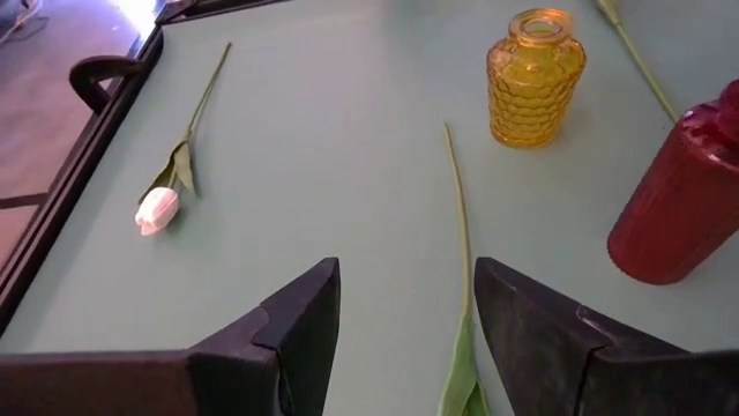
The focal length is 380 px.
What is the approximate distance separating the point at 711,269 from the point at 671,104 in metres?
0.163

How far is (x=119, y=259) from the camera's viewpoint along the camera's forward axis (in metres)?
0.345

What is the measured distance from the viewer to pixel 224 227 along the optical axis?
1.129ft

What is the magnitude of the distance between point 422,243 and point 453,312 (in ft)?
0.199

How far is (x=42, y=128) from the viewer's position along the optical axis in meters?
2.050

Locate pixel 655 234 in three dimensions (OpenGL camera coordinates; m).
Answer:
(0.169, -0.013, -0.222)

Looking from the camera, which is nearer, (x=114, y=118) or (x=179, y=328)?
(x=179, y=328)

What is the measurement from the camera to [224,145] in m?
0.410

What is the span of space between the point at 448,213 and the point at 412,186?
0.139 feet

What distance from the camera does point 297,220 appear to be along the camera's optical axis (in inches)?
13.14

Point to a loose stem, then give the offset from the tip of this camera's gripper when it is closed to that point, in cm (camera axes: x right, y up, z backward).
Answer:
[463,220], offset (6.3, 1.2, -19.4)

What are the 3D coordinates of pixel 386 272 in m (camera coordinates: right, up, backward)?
(0.010, -0.047, -0.290)

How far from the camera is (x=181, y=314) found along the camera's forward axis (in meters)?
0.300

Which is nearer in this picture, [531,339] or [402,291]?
[531,339]

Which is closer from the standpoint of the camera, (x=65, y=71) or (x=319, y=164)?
(x=319, y=164)

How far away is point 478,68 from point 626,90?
143mm

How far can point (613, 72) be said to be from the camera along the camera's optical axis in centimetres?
36.6

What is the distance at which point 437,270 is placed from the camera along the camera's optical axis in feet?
0.928
